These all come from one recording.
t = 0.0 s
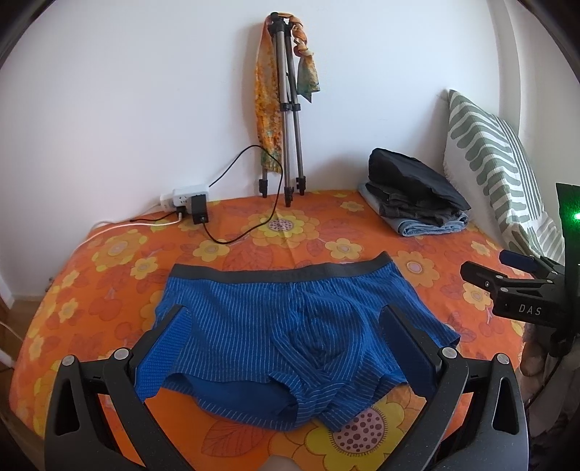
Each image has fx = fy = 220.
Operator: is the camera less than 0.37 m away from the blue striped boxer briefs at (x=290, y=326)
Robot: yes
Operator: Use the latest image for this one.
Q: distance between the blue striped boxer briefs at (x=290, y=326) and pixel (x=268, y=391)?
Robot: 0.091 m
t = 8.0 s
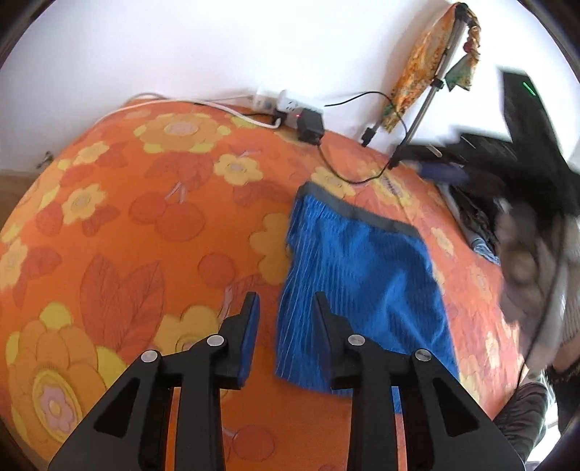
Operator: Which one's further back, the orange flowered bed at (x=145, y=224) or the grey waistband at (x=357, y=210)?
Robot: the grey waistband
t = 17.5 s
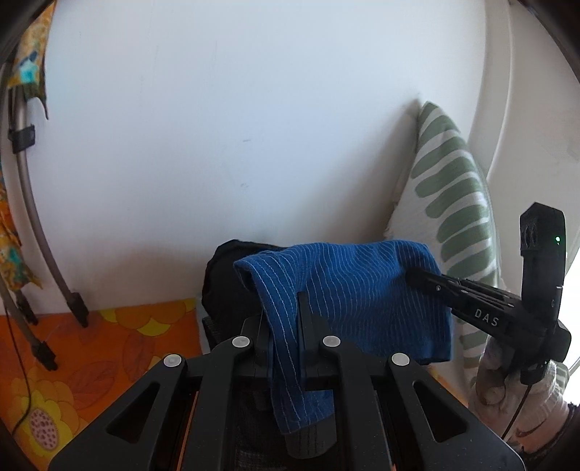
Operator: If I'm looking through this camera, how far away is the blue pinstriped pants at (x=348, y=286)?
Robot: 0.143 m
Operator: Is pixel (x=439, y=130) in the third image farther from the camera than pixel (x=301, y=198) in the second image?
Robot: yes
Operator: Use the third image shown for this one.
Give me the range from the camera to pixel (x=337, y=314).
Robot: 0.135 m
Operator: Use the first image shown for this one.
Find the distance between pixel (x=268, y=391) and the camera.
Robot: 0.179 m
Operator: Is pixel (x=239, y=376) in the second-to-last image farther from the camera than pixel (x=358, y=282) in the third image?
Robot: no
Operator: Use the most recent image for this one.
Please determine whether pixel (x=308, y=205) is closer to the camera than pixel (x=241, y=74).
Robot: no
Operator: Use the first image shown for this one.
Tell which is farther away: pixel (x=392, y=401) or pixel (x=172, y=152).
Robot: pixel (x=172, y=152)
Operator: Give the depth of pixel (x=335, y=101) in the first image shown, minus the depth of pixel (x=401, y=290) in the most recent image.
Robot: 0.352 m
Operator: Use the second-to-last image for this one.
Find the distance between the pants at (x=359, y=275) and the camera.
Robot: 0.208 m
